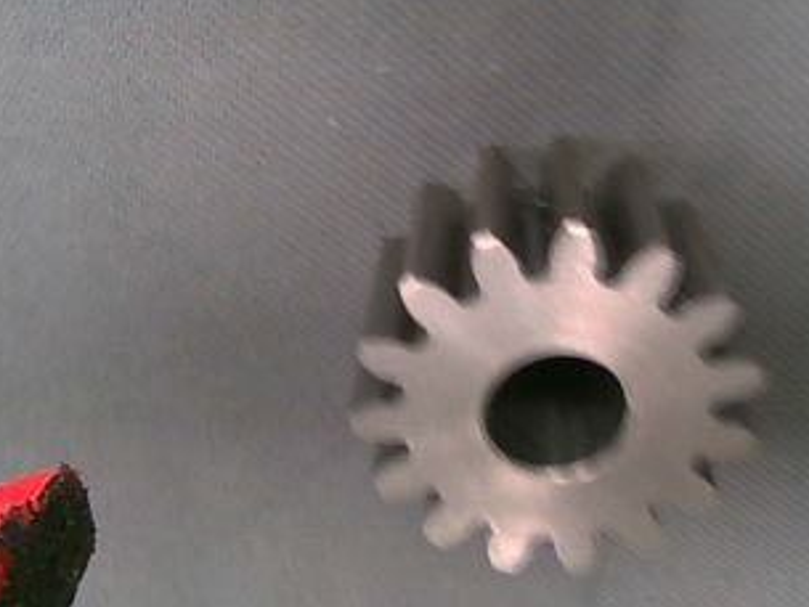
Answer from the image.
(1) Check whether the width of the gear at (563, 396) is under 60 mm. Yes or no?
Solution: Yes
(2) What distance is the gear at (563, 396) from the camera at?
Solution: 0.111 m
